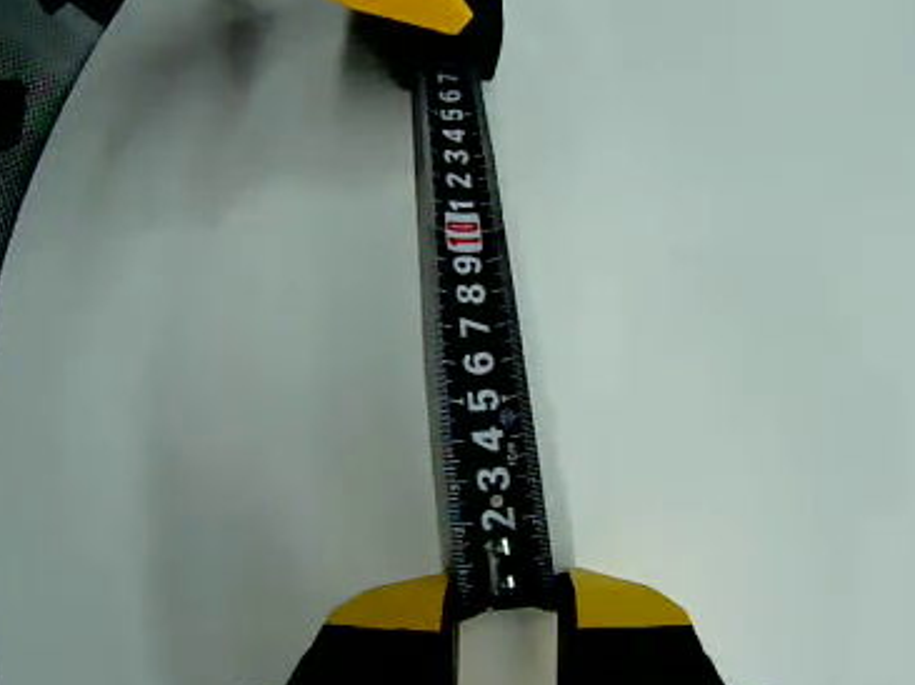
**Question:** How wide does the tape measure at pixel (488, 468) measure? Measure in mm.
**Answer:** 22 mm.

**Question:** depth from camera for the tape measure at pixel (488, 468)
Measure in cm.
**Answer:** 11.7 cm.

